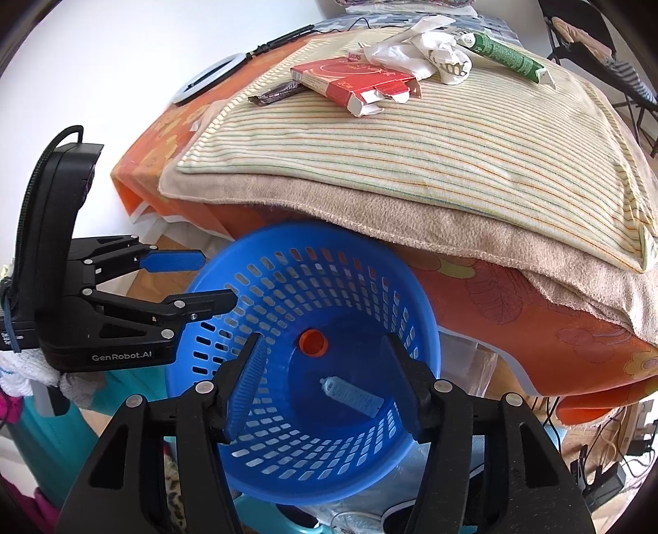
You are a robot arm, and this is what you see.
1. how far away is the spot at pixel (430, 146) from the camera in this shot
about 15.5cm
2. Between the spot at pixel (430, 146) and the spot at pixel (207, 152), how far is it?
about 23.1cm
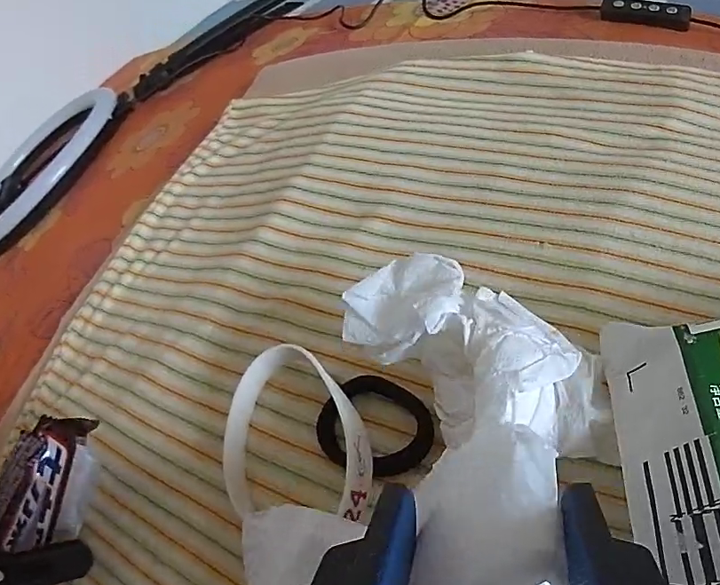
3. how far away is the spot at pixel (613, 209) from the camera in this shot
about 20.3cm
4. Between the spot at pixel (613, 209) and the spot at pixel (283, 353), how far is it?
about 14.3cm
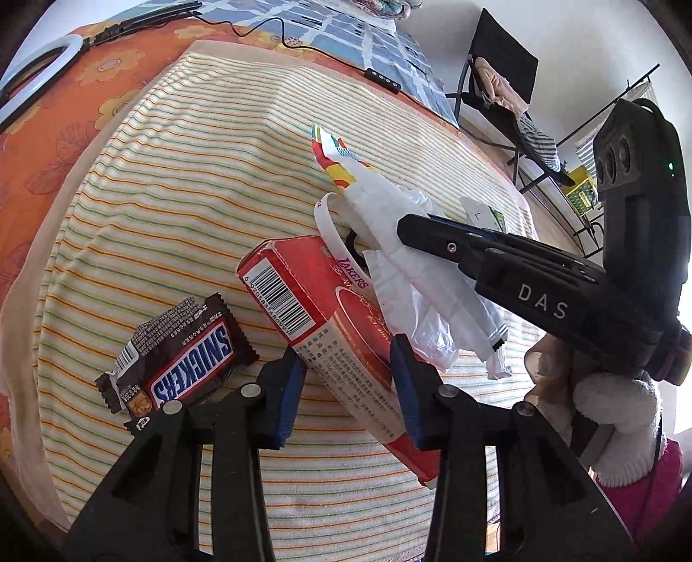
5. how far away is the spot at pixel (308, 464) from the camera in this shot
about 12.2cm
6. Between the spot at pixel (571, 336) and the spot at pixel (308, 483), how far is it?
about 15.0cm
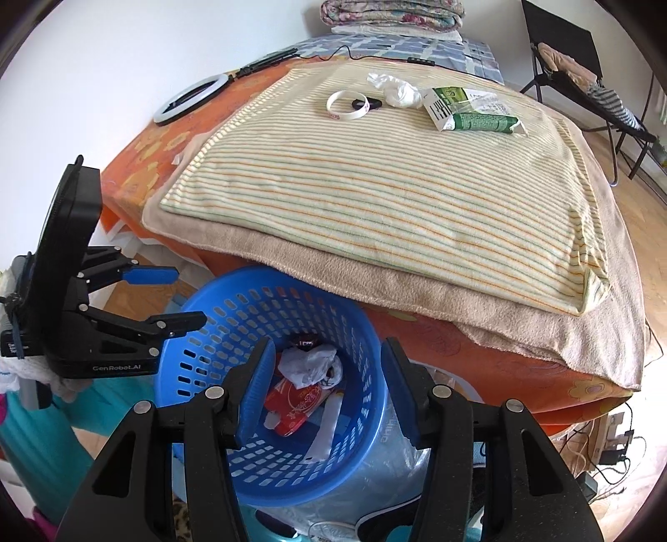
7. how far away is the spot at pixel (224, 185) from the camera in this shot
about 26.9cm
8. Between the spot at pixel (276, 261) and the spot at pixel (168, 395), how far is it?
about 20.7cm
